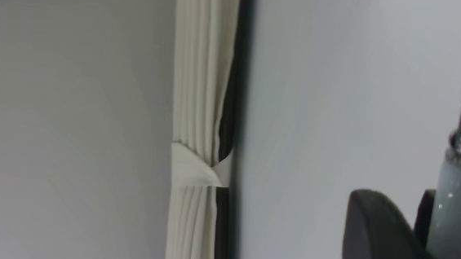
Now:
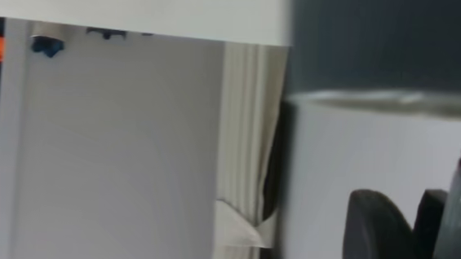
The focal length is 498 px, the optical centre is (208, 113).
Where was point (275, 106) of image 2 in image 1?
[230, 44]
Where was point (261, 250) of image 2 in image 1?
[218, 189]
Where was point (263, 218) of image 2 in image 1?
[220, 159]
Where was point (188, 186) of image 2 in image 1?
[144, 130]
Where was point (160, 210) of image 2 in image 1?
[115, 156]
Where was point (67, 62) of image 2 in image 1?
[8, 2]
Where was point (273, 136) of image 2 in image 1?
[229, 75]
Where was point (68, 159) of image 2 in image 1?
[16, 106]
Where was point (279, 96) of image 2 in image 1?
[234, 34]
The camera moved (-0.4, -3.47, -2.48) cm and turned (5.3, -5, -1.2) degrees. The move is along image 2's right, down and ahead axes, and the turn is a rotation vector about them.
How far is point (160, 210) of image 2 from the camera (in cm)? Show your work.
Same point in image 1: (115, 156)
Lens distortion: small
Corrected for the turn = (115, 156) rotated by (-5.3, 5, 1.2) degrees = (157, 201)
Parallax in y = 201 - 210 = -9 px, too small to triangulate
Depth ≈ 154.4 cm
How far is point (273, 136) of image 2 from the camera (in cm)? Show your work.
Same point in image 1: (229, 75)
Lens distortion: small
Corrected for the turn = (229, 75) rotated by (-5.3, 5, 1.2) degrees = (273, 122)
Parallax in y = 122 - 136 = -14 px
Pixels from centre = 122 - 113 = 9 px
Depth = (focal length * move down - pixels from centre * move ahead) / parallax = (498 * (-3.47) - 9 * (-2.48)) / (-14) = (-1728.06 - (-22.32)) / (-14) = -1705.74 / (-14) = 121.8 cm
